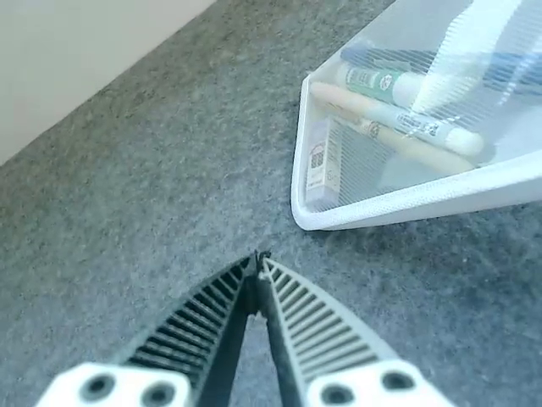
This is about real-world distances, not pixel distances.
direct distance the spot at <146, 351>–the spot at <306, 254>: 0.17 m
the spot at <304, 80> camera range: 0.32 m
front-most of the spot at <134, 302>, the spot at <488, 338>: the spot at <488, 338>
